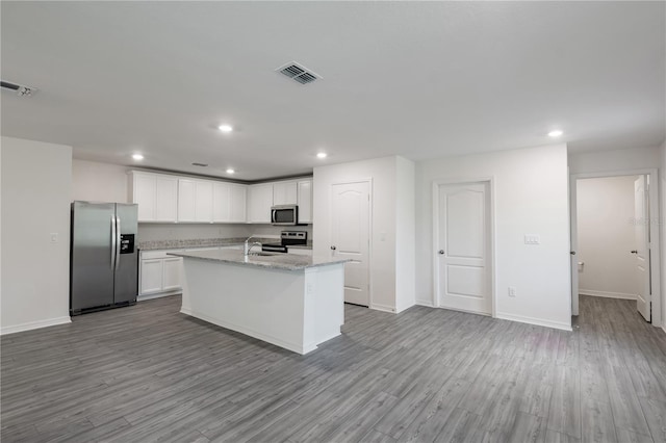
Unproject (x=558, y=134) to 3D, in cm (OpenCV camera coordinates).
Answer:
(272, -105, 381)

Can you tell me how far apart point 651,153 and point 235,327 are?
6.09 meters

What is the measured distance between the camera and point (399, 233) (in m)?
4.99

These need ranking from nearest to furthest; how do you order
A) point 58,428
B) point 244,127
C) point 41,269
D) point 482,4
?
point 482,4 → point 58,428 → point 244,127 → point 41,269

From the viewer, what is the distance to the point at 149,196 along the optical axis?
5.99 m

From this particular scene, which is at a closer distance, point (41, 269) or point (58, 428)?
point (58, 428)

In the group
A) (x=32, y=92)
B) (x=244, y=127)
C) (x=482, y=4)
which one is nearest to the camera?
(x=482, y=4)

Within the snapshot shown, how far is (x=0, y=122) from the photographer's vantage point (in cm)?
342

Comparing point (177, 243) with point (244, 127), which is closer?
point (244, 127)

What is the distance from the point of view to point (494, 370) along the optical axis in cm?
298

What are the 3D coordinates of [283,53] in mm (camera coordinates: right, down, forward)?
(-320, -1089, 2043)

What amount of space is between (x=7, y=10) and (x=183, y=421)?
8.63ft

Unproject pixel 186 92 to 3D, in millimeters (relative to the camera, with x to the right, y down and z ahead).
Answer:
(-1228, -1088, 2648)

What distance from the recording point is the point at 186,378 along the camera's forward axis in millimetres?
2820

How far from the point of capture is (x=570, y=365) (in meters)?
3.09

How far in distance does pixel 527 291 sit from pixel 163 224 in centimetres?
670

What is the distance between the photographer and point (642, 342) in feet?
12.1

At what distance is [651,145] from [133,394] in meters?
6.61

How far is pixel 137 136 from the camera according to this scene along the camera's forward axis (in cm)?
400

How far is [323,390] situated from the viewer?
8.57 feet

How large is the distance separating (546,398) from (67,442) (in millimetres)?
3404

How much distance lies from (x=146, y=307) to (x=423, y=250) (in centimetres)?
478

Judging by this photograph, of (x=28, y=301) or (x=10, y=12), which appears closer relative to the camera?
(x=10, y=12)
